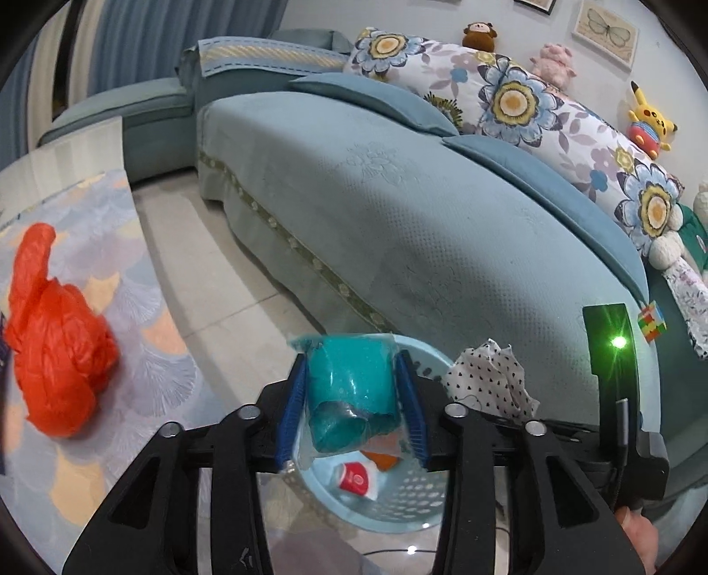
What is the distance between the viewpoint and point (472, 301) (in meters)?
0.340

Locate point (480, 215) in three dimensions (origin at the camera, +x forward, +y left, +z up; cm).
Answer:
(37.1, -19.1, 11.6)

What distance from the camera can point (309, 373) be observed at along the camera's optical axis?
10.6 centimetres

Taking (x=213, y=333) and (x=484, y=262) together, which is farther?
(x=213, y=333)

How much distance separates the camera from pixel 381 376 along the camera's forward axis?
106 millimetres

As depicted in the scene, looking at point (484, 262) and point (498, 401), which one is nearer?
point (498, 401)

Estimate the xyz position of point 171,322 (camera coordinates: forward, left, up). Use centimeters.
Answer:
(15.4, 12.4, -2.0)

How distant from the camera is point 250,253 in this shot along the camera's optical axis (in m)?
0.783

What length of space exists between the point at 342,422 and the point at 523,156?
75.2cm

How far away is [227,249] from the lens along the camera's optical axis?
77.0 cm

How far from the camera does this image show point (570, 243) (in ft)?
1.333

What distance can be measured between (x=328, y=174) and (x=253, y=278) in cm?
41.6

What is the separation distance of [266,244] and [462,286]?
1.592ft

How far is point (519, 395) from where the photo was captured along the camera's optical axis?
16.9 cm

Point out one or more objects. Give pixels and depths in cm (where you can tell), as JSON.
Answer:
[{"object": "red-and-white wrapper", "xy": [356, 480], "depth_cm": 38.9}, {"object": "crumpled red plastic bag", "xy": [49, 341]}]

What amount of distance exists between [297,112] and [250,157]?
0.546 ft

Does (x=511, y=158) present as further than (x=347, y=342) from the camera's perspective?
Yes

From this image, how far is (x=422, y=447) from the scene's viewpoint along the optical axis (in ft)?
0.224
